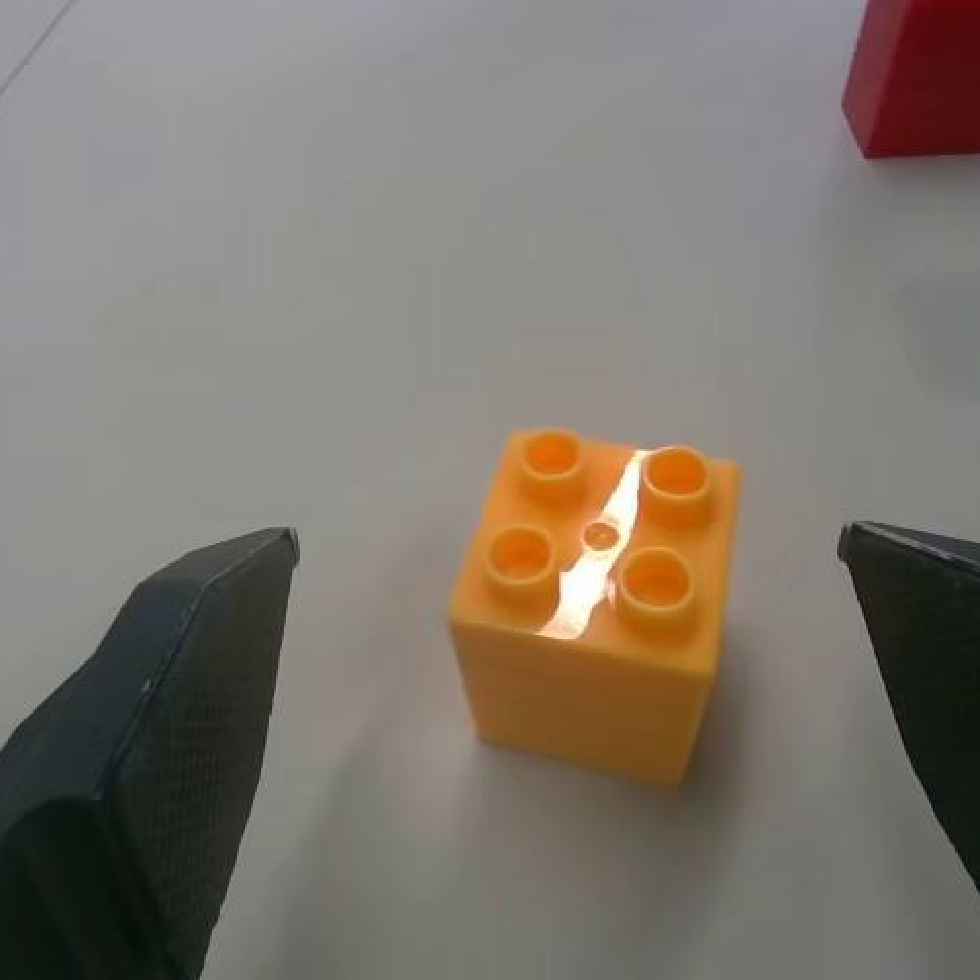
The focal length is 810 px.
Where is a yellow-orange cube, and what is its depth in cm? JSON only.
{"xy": [589, 601], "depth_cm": 9.9}
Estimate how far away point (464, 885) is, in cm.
11.0
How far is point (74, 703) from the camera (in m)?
0.06
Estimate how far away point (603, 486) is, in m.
0.11
